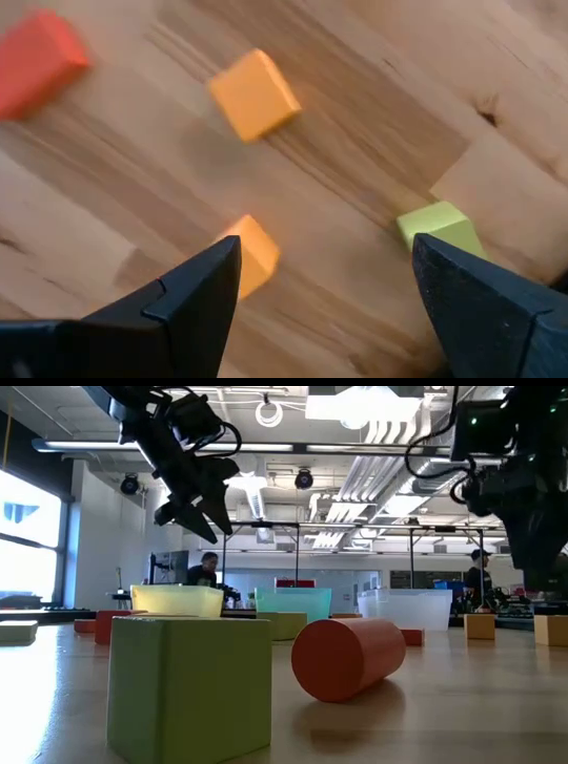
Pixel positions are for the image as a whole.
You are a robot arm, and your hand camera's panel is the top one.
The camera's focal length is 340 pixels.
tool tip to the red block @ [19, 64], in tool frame Left: 15.2 cm, then up: 5.5 cm, then forward: 8.6 cm
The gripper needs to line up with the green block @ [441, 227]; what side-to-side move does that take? Right: 5.5 cm
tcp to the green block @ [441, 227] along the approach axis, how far 4.5 cm
